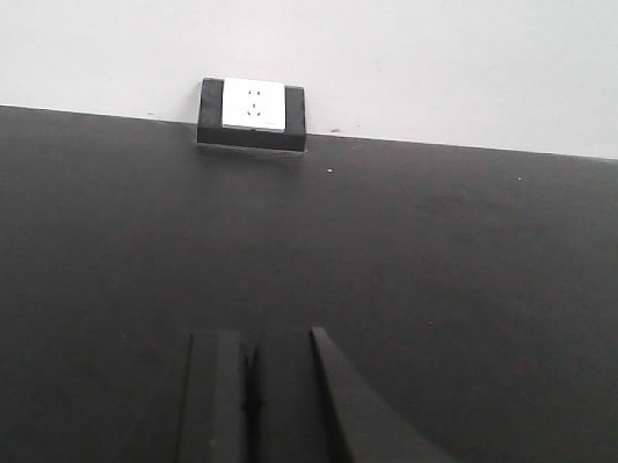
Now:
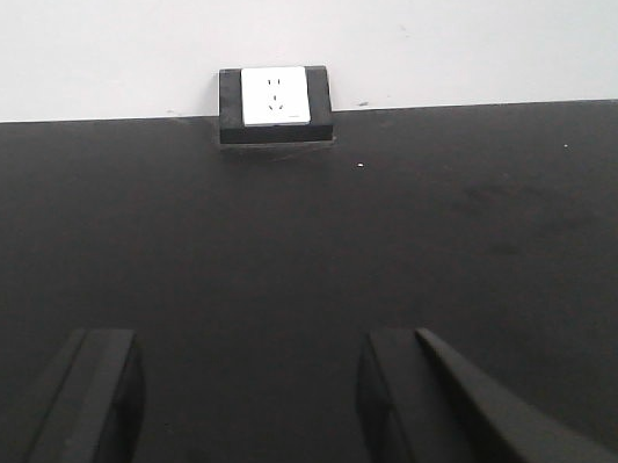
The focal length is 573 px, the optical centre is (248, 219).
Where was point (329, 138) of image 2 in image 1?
[301, 150]
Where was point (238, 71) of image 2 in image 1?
[220, 80]
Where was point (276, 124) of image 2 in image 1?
[253, 129]
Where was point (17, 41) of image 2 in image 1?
[14, 24]
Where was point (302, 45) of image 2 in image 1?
[282, 65]
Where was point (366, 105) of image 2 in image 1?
[338, 131]
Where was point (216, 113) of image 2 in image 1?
[195, 118]
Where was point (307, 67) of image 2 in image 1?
[287, 86]
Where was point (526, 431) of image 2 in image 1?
on the gripper
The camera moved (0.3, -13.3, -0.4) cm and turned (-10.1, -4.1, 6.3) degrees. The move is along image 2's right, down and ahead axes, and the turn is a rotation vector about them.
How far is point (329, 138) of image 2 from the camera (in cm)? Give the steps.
In image 1: (301, 150)
Lens distortion: small
Without the rotation = (301, 150) rotated by (10.1, 4.1, -6.3) degrees = (332, 35)
Disparity in y = 35 - 138 = -103 px
Pixels from centre = 35 - 219 = -184 px
Depth = (focal length * move down - pixels from centre * move ahead) / disparity = (573 * (-13.3) - (-184) * (-0.4)) / (-103) = (-7620.9 - 73.6) / (-103) = -7694.5 / (-103) = 74.7 cm
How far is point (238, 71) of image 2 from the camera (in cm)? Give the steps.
In image 1: (220, 80)
Lens distortion: small
Without the rotation = (220, 80) rotated by (10.1, 4.1, -6.3) degrees = (239, -30)
Disparity in y = -30 - 71 = -101 px
Pixels from centre = -30 - 219 = -249 px
Depth = (focal length * move down - pixels from centre * move ahead) / disparity = (573 * (-13.3) - (-249) * (-0.4)) / (-101) = (-7620.9 - 99.6) / (-101) = -7720.5 / (-101) = 76.4 cm
